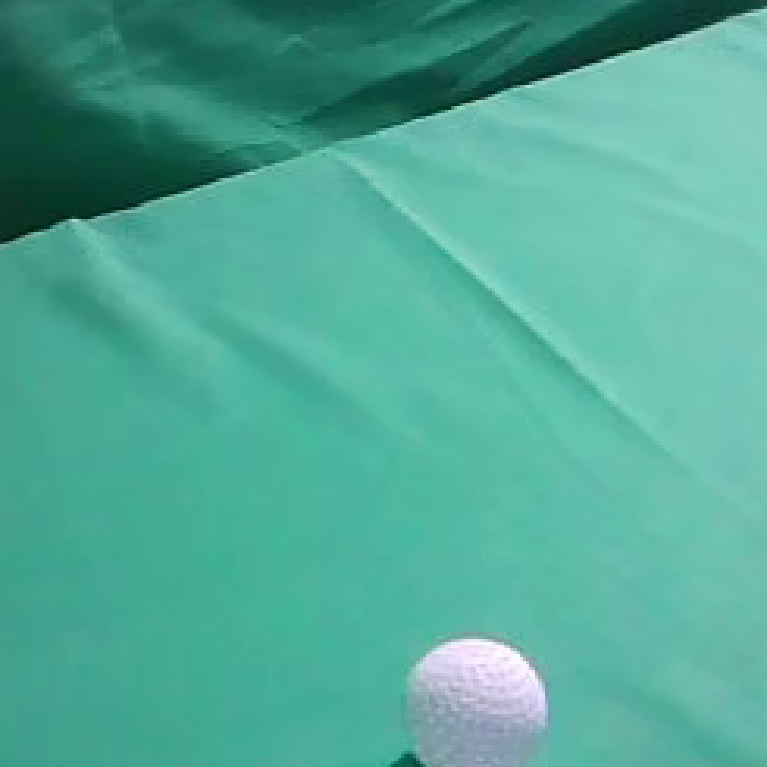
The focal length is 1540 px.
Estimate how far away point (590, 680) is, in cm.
45.9
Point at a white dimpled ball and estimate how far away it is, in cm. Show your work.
Location: (474, 687)
Edges: (408, 712), (546, 712)
Apparent span = 546 - 408 = 138 px
Physical span ~ 3.7 cm
Distance from the camera = focal length * physical span / apparent span = 1540 * 3.7 / 138 = 41.3 cm
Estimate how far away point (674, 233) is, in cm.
65.4
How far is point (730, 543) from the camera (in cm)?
49.9
